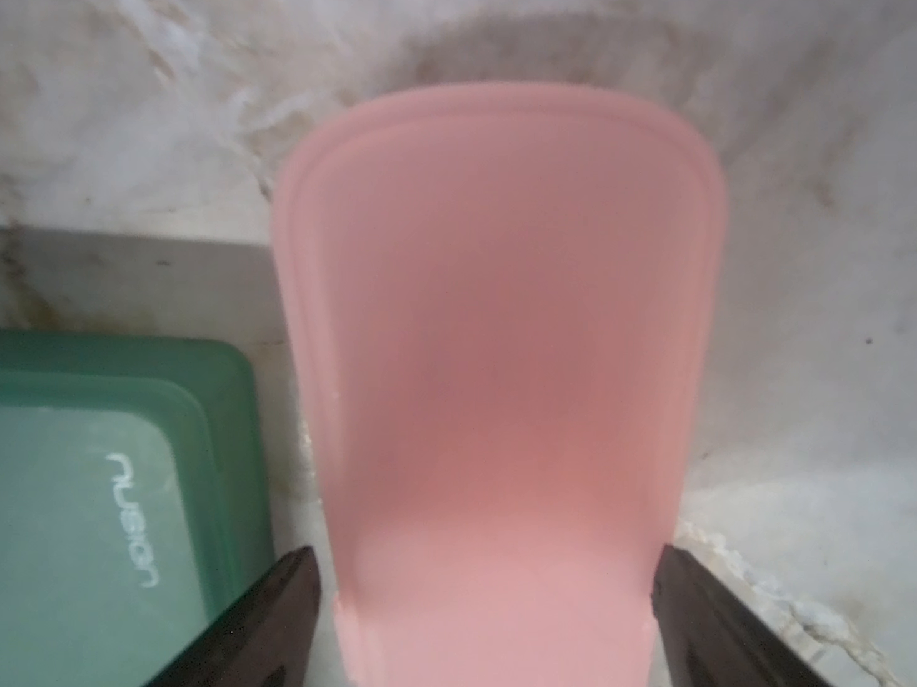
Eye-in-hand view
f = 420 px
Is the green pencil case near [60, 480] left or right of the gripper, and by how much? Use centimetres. 7.2 cm to the left, approximately.
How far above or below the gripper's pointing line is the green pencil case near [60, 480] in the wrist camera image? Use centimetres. Nudge it 3.6 cm up.
